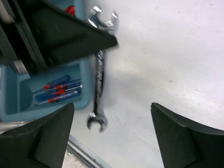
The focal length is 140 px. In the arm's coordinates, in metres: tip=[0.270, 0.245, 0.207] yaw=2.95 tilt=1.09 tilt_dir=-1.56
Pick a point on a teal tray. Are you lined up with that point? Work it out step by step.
Teal tray: at (14, 105)
Going straight down, the gripper lands at: (142, 110)
Offset right in the image ≈ -0.379 m
Offset up in the image ≈ 0.018 m
Image right, in the arm's axes = (cos(yaw), sin(yaw)) = (cos(2.95), sin(2.95)) = (-0.982, 0.190)
Image up, in the arm's axes = (-sin(yaw), cos(yaw)) = (-0.190, -0.982)
Move = offset right × image right + offset up × image up = -0.379 × (-0.982, 0.190) + 0.018 × (-0.190, -0.982) = (0.369, -0.090) m
Target = tip + move = (0.270, 0.245) + (0.369, -0.090) = (0.639, 0.155) m
Distance to move = √(0.369² + (-0.090)²) = 0.380 m
Lined up (within 0.02 m)? 0.380 ≥ 0.02, so no
